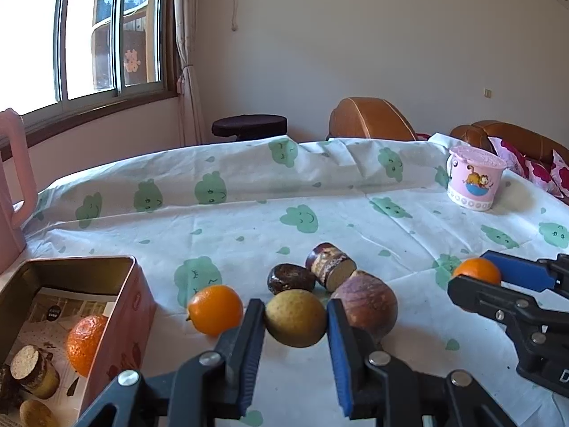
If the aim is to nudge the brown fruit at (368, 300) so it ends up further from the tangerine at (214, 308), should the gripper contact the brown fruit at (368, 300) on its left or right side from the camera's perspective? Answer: Left.
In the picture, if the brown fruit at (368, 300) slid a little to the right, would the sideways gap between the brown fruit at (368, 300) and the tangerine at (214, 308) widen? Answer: Yes.
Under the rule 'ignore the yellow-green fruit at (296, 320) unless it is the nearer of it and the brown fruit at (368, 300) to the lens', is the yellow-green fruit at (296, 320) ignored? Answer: No.
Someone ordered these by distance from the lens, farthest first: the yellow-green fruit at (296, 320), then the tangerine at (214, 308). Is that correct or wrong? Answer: Wrong.
